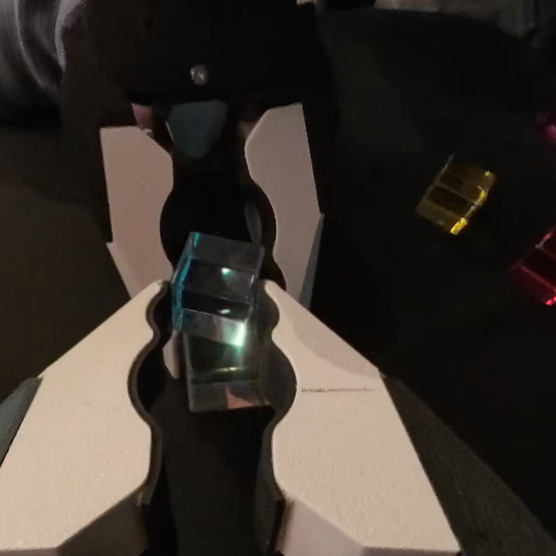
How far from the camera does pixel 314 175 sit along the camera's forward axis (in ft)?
0.612

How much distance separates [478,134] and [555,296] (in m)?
0.120

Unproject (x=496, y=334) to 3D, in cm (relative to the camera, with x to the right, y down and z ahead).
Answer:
(10.3, 2.9, 23.6)

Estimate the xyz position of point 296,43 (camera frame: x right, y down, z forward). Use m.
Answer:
(0.005, -0.083, 0.179)

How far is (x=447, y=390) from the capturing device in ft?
0.703

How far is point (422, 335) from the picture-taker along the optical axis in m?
0.230

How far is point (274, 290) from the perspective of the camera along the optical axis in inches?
4.99

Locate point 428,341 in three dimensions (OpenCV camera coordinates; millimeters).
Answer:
(70, 32, 229)

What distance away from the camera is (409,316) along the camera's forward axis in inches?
9.27

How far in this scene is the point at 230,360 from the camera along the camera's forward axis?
0.509 ft

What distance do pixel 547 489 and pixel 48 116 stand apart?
330 millimetres

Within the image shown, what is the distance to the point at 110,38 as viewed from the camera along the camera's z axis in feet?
0.511

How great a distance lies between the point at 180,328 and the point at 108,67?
0.301 feet

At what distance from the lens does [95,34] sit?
0.155 meters

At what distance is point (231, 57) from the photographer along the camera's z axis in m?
0.167

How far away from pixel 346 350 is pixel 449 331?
0.145m
